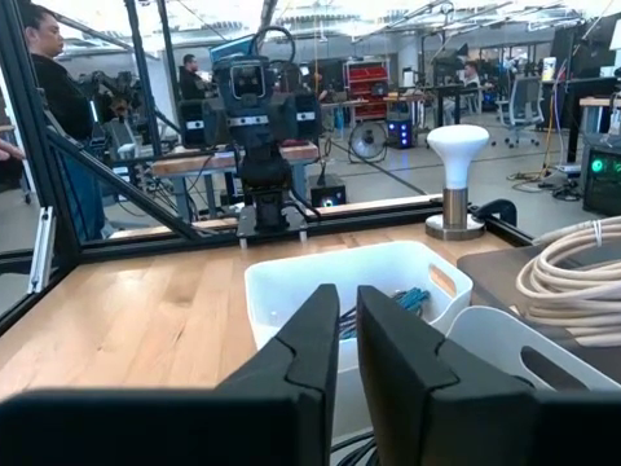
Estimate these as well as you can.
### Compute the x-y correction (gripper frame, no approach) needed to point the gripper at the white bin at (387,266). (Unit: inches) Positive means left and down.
(-3.1, 5.8)

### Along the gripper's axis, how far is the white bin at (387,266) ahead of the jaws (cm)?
34.0

